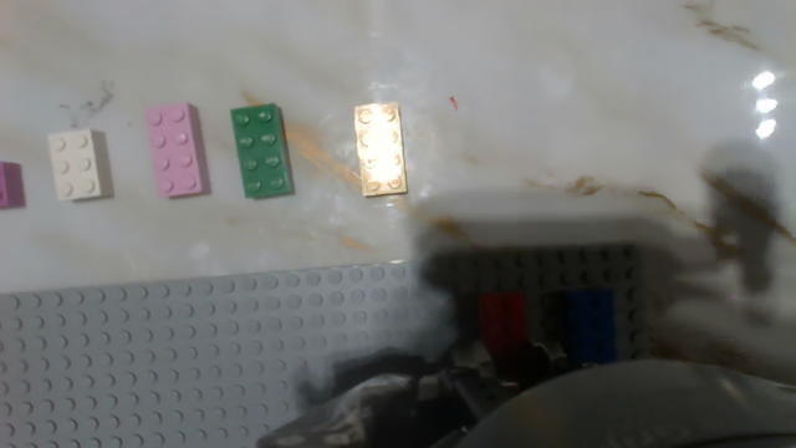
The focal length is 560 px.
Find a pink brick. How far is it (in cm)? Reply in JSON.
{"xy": [172, 120], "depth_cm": 20.1}
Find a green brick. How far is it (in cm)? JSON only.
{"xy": [261, 142], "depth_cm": 20.2}
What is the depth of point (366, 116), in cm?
20.2
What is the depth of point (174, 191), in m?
0.203
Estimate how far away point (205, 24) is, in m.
0.208
